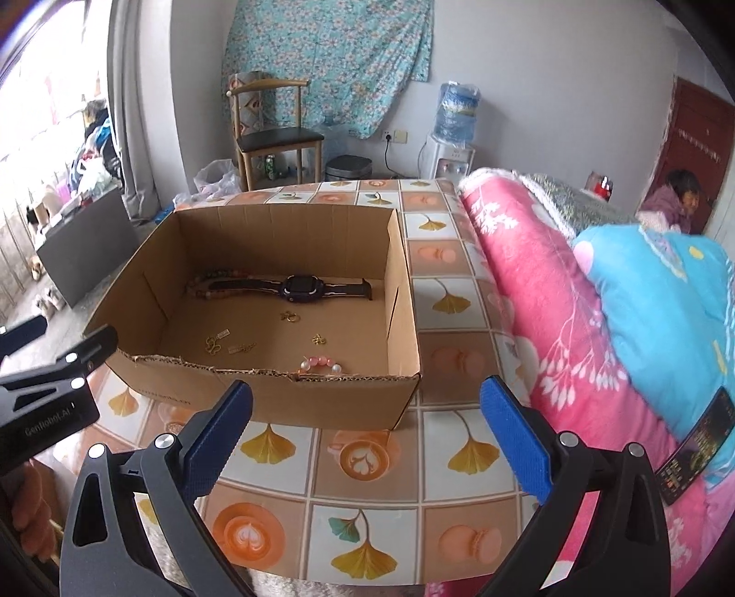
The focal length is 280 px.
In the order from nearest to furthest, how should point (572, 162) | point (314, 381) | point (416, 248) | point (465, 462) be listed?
1. point (314, 381)
2. point (465, 462)
3. point (416, 248)
4. point (572, 162)

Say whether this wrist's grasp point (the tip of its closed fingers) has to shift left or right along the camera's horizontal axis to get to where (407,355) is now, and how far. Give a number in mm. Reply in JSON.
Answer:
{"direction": "right", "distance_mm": 32}

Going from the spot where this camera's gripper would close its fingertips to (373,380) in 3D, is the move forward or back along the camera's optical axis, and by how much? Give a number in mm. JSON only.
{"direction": "forward", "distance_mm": 43}

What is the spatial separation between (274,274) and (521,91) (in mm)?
2052

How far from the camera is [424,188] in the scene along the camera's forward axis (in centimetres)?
62.5

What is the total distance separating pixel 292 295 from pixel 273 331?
0.054 metres

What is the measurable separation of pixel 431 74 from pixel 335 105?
26.20 inches

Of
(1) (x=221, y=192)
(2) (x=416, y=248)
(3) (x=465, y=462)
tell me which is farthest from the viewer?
(1) (x=221, y=192)

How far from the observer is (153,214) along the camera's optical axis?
138.7 centimetres

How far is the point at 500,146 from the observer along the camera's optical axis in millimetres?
1631

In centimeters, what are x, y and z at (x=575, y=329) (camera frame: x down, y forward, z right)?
(3.6, 31.0, 29.3)

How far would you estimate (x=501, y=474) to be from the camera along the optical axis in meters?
0.214

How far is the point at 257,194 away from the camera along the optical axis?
1.957ft

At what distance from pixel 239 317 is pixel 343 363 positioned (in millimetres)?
148

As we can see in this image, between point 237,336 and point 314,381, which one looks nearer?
point 314,381

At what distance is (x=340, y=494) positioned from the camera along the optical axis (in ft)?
0.684

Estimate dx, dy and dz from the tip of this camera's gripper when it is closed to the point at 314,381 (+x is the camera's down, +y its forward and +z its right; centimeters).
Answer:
(1.3, 4.3, -3.2)

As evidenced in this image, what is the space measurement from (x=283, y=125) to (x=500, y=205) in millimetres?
1702

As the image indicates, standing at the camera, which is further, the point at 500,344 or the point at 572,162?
the point at 572,162

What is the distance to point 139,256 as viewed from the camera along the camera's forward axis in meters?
0.249

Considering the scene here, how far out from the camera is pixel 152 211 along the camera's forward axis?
137.0 cm

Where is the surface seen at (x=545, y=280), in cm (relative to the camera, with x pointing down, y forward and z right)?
(-3.7, 38.3, 29.0)

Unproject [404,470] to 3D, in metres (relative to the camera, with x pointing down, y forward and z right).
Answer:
(0.154, 0.226, 0.038)

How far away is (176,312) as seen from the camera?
331 mm

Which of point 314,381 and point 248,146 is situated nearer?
point 314,381

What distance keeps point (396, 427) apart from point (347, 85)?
1.923 metres

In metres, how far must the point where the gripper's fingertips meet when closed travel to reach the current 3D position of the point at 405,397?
0.076
